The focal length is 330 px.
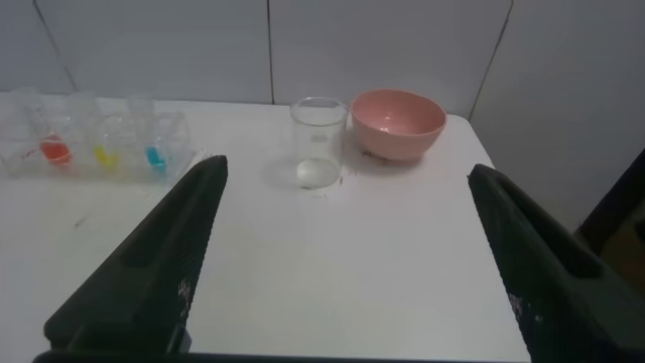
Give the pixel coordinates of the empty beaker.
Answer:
(317, 141)

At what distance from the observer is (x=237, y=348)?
0.996 ft

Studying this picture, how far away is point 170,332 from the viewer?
78mm

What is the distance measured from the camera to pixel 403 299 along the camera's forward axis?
0.346 m

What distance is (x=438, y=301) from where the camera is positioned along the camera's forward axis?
0.346m

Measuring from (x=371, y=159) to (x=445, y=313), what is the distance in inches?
10.13

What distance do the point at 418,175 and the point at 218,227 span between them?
0.298 m

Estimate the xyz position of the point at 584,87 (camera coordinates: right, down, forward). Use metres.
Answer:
(0.501, -0.186, 0.614)

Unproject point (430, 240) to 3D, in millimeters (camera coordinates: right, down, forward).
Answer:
(138, 69, 406)

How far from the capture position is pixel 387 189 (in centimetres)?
47.3

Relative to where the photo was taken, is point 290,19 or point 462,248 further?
point 290,19

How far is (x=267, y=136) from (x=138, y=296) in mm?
506

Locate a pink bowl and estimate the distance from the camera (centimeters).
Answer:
(397, 120), 56.6 centimeters

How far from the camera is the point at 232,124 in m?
0.583

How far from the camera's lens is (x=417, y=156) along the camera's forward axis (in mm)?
504

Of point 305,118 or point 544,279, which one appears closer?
point 544,279

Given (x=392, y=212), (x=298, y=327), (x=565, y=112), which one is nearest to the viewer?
(x=298, y=327)

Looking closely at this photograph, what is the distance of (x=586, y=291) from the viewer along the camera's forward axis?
7.0 centimetres
